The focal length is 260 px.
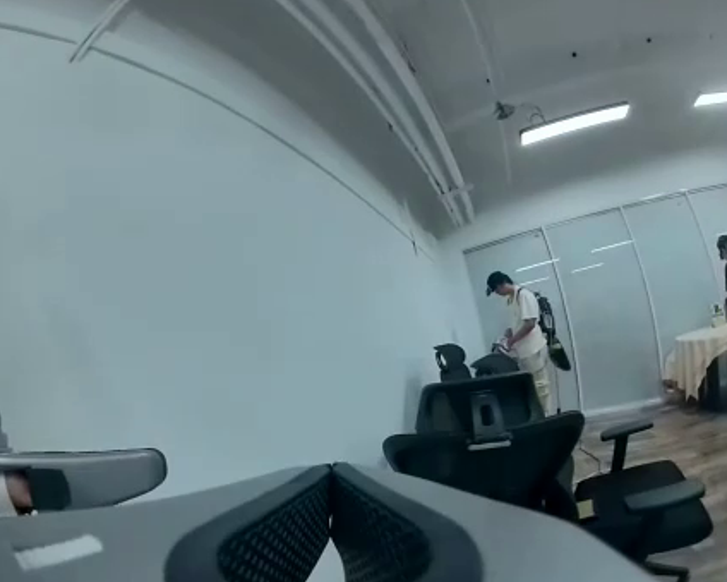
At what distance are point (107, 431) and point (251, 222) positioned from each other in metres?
0.702

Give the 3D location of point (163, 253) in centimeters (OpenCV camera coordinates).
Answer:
(-47.1, -10.9, 52.5)

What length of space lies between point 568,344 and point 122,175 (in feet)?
12.201

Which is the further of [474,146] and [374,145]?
[474,146]

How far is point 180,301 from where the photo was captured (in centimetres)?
52.8

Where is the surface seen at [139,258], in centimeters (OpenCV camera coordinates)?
(-49.6, -9.5, 47.0)

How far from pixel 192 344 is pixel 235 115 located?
90.8 centimetres

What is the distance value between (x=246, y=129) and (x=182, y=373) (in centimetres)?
93.8

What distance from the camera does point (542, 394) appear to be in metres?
2.128

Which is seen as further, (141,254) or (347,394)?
(347,394)

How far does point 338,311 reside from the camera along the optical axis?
107.1 centimetres

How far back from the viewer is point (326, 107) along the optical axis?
1720mm

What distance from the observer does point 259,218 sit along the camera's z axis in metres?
0.841

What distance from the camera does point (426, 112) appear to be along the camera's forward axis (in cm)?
164.5

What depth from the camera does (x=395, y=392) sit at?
128.0 cm

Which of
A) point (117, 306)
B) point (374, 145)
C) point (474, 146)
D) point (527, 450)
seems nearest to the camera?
point (117, 306)

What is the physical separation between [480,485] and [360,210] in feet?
4.866

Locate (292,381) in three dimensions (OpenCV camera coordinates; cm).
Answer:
(-21.8, 27.6, 73.9)

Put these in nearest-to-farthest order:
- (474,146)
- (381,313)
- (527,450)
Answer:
1. (527,450)
2. (381,313)
3. (474,146)

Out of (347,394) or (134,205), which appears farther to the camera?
(347,394)

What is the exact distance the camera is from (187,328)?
1.709 ft

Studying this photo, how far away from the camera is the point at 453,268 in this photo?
3290 mm

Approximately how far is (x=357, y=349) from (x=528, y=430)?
0.739 m
